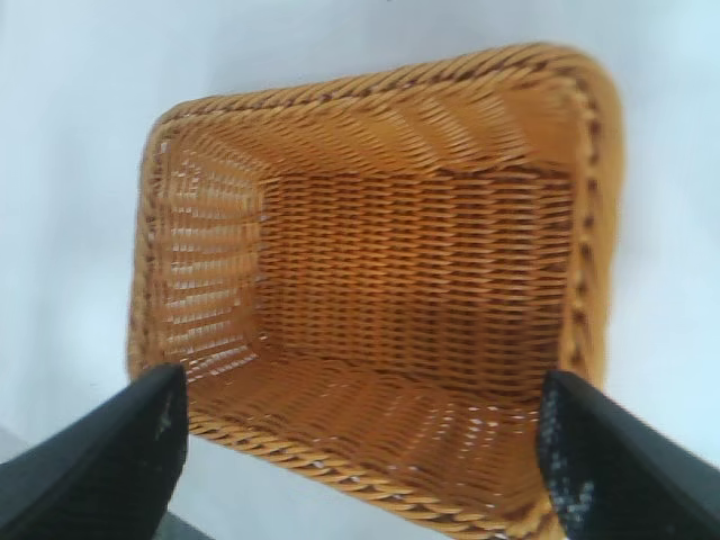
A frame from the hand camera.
Can you tell if the spot at pixel [583, 345] is closer to the camera than the spot at pixel [194, 377]?

Yes.

Please report the distance between the lens and the spot at pixel [254, 291].

Roughly 39.4 cm.

How far does the spot at pixel [399, 37] lie from the point of view of this shot?

Roughly 34.2 cm.

Can you see whether the spot at pixel [30, 190] or the spot at pixel [189, 74] is farther from the camera?

The spot at pixel [30, 190].

Depth reading at the spot at pixel [468, 474]?

Roughly 25.3 cm.

In three-dimensional space, how far apart are the spot at pixel [194, 377] and the spot at pixel [399, 37]?

Roughly 24.0 cm.

Let me check the distance from the spot at pixel [30, 190] to the spot at pixel [468, 474].

Roughly 53.2 cm.

